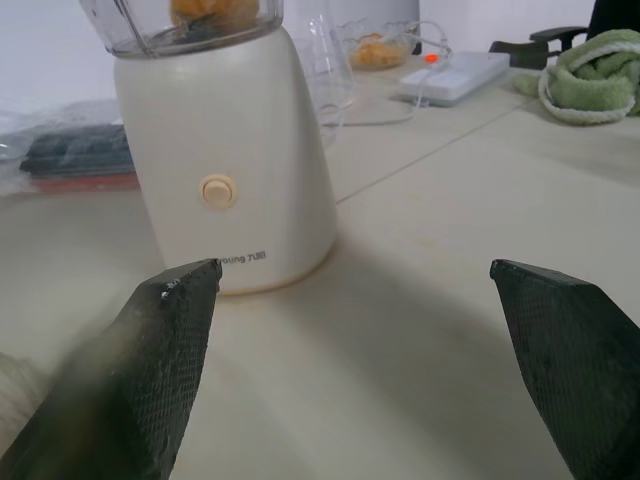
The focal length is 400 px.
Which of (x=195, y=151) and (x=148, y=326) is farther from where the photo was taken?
(x=195, y=151)

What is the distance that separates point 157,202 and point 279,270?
0.088 m

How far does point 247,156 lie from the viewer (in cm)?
22.6

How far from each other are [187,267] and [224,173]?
0.145 m

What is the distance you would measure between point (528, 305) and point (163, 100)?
20.2 cm

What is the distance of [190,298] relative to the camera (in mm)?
78

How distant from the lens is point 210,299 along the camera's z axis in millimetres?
94

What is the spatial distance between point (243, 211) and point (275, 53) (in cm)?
9.2

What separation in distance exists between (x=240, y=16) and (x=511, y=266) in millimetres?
192

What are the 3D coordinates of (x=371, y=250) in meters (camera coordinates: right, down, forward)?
(0.038, 0.008, 0.296)

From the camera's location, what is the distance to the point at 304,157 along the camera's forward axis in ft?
0.825

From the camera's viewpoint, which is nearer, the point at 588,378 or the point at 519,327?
the point at 588,378

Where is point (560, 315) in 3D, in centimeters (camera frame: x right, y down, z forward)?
(4.4, 1.4, 7.2)

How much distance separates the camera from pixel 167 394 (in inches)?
2.57

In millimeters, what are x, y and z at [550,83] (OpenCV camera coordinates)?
(285, -193, 484)

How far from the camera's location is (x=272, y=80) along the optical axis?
222 millimetres

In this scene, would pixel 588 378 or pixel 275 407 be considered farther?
pixel 275 407

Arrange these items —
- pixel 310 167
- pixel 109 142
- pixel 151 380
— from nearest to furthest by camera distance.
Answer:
pixel 151 380 < pixel 310 167 < pixel 109 142

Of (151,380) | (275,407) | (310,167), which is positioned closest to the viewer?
(151,380)

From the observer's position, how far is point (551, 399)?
7.5 cm

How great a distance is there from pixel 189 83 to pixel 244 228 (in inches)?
3.41

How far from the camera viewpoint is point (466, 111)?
1.659 ft

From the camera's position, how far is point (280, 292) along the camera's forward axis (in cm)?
27.1
